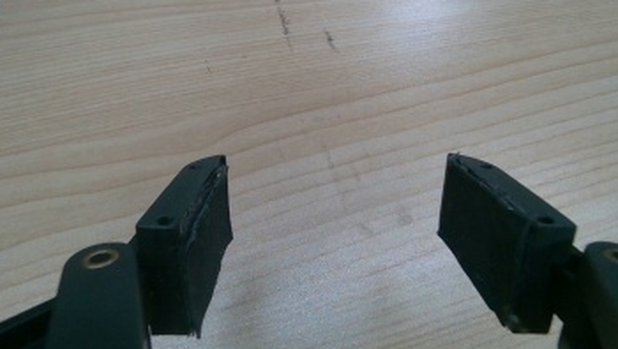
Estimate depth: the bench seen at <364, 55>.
0.192 m
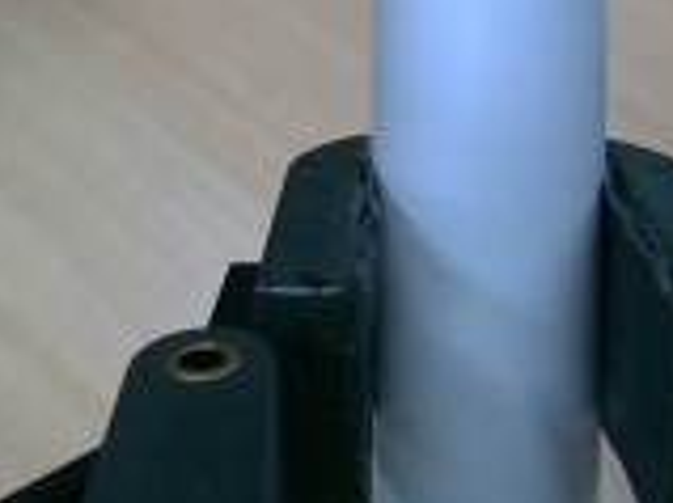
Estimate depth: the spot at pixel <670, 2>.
0.323 m
